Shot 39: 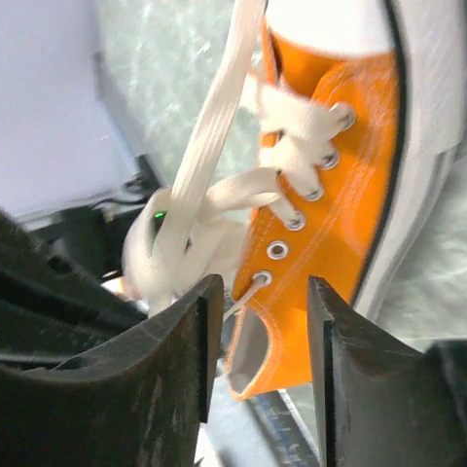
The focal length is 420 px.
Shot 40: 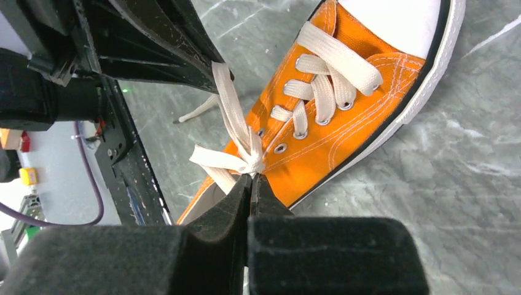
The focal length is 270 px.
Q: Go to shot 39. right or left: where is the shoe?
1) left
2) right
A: 2)
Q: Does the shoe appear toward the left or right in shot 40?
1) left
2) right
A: 2)
